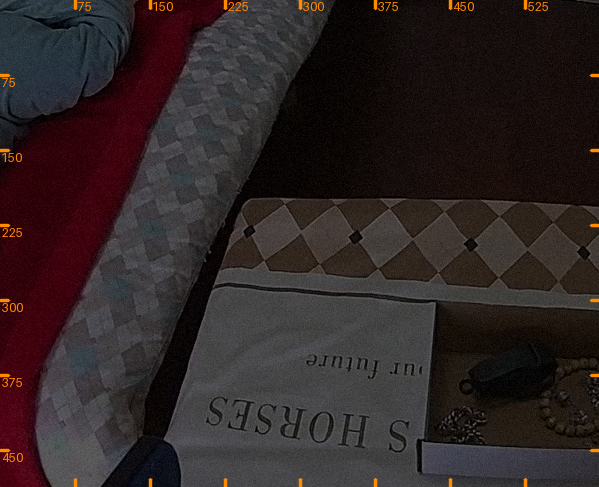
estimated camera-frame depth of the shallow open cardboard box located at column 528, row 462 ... 34 cm.
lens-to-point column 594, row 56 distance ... 159 cm.
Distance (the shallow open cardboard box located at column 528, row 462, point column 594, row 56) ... 172 cm.
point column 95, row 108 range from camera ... 76 cm.
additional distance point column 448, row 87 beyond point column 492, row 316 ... 113 cm.
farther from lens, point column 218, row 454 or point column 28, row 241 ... Point column 28, row 241.
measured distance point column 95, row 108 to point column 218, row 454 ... 55 cm.
